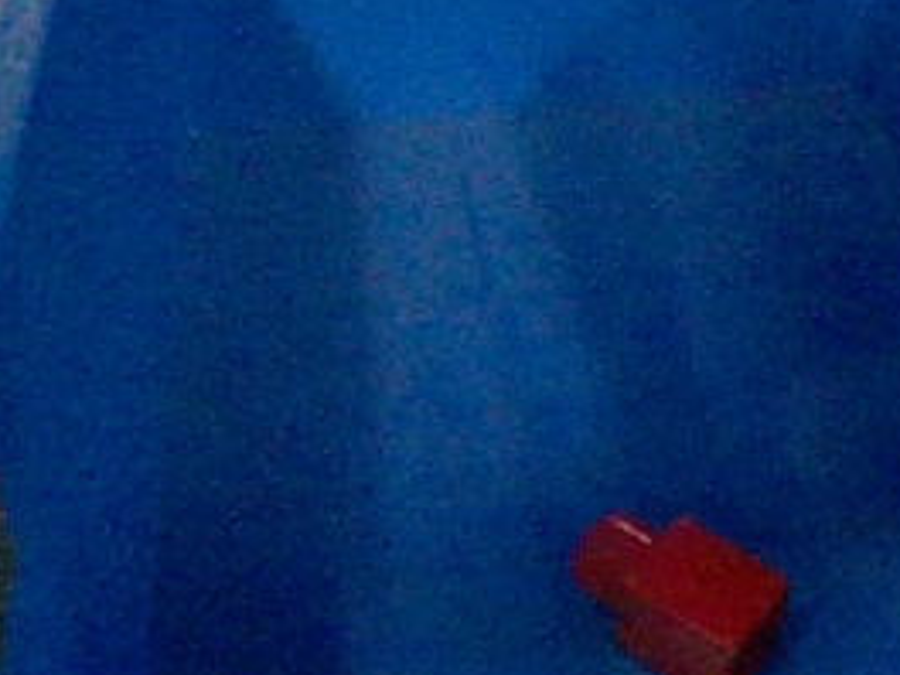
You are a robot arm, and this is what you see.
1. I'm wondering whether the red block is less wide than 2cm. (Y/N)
N
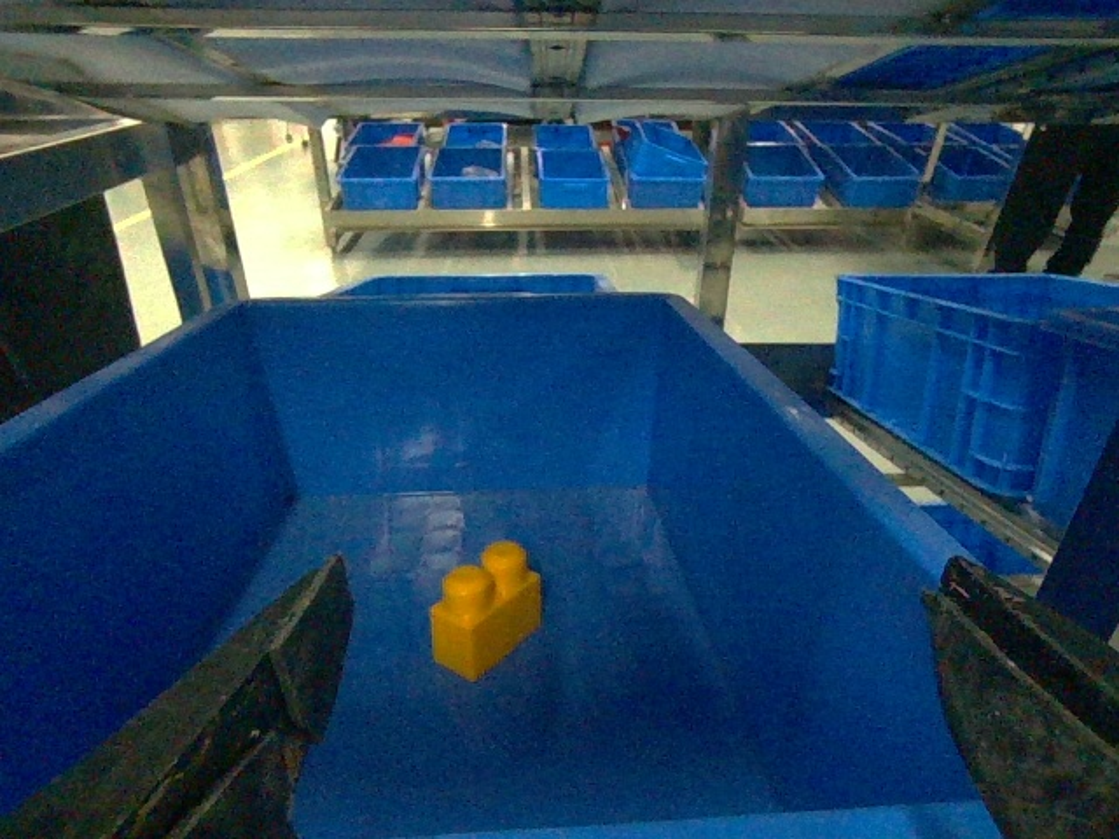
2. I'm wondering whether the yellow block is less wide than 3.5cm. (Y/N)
N
